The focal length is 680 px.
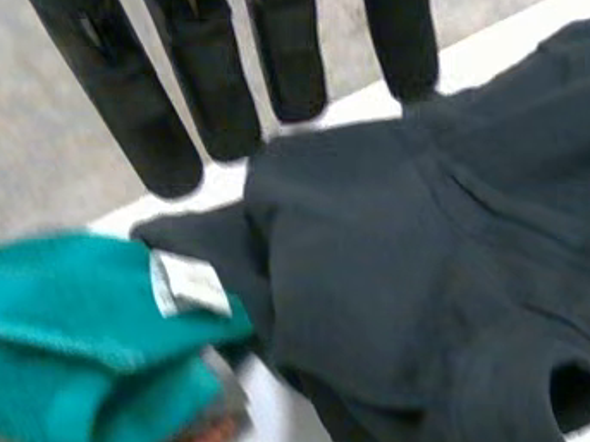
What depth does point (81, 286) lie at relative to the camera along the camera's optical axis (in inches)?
11.21

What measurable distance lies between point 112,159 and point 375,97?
28.0 centimetres

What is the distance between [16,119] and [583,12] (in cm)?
62.2

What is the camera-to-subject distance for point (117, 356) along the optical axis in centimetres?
24.4

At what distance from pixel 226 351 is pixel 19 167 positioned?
382 mm

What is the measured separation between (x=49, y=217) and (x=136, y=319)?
1.353 feet

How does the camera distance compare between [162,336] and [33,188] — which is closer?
[162,336]

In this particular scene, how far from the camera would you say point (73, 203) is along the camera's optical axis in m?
0.662

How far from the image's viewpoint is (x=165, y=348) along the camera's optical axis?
0.877ft

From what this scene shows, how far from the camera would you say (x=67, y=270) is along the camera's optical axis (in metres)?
0.295

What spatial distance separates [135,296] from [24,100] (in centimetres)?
39.7

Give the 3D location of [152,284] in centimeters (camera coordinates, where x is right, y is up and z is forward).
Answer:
(-5.9, -2.7, 29.6)

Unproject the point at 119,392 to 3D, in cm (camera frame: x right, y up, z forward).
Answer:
(-6.7, -6.7, 26.8)

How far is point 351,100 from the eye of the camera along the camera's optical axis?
0.755 meters

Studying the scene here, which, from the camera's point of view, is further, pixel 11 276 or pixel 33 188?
pixel 33 188

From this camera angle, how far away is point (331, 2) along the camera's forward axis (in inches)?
28.85

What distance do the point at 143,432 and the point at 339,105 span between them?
1.772ft

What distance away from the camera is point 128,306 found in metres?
0.282

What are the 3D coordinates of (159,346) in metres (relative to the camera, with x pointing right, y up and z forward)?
(-0.051, -0.048, 0.265)

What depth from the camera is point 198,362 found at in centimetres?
28.4
